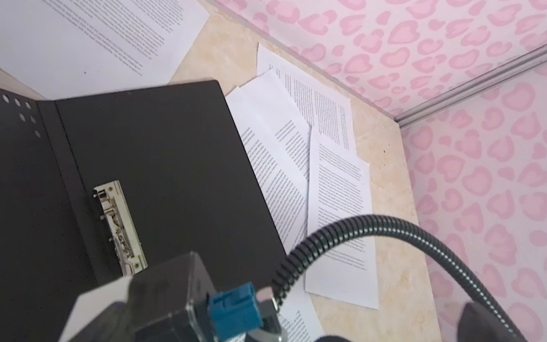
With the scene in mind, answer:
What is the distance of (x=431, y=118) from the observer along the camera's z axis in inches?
38.53

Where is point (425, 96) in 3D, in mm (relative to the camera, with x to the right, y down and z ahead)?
(441, -202, 941)

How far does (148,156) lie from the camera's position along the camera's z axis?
1.467 ft

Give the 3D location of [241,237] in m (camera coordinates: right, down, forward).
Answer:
(-0.045, 0.086, 0.509)

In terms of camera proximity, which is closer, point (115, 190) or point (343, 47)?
point (115, 190)

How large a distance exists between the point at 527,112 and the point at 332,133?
50.0 cm

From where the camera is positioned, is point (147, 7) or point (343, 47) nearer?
point (147, 7)

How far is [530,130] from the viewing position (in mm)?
782

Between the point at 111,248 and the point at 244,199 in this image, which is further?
the point at 244,199

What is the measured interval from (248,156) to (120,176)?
0.205 metres

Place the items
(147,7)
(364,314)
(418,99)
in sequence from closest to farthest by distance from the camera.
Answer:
(147,7) < (364,314) < (418,99)

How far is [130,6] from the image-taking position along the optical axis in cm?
48.8

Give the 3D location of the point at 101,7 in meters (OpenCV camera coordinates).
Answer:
(-0.235, -0.212, 0.457)

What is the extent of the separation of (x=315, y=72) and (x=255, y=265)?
0.460 meters

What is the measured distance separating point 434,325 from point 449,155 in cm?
40.7

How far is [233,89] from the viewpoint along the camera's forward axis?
0.581 meters

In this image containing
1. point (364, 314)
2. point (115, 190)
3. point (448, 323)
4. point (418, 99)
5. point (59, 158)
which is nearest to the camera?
point (59, 158)

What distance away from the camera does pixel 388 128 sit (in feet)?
3.072

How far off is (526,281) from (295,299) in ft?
1.856

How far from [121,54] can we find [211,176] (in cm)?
19.8

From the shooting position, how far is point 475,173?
864mm

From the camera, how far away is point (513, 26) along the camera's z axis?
2.322 feet

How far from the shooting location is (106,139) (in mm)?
417
